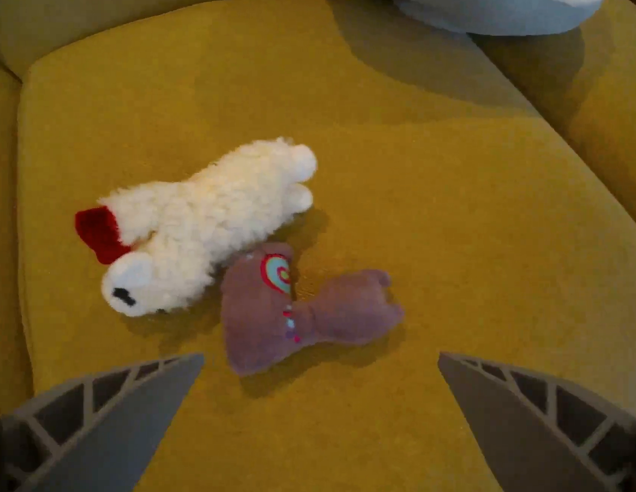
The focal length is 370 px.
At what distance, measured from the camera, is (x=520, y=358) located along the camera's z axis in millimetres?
249

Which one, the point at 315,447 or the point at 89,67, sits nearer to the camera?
the point at 315,447

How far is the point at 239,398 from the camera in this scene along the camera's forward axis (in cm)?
22.9

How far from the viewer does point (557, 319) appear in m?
0.266

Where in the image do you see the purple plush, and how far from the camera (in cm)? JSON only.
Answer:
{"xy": [298, 316], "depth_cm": 22.0}

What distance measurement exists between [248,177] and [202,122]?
14.2 centimetres

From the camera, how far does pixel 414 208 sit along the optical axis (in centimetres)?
30.2

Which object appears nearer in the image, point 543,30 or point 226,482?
point 226,482

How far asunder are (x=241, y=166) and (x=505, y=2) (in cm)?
31.2

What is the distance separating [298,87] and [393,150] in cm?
11.8

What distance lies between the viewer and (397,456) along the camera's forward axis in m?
0.223

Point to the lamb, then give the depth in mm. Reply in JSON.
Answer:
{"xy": [204, 223], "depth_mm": 223}

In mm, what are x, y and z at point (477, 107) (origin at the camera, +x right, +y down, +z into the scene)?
(170, -148, 377)

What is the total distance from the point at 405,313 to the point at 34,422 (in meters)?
0.231

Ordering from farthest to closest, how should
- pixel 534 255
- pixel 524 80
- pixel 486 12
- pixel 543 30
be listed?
pixel 524 80 > pixel 543 30 > pixel 486 12 > pixel 534 255

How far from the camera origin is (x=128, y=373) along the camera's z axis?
87mm

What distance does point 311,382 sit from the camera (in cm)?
23.5

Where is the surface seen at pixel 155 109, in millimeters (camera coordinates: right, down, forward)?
(-158, -134, 345)

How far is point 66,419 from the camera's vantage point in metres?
0.070
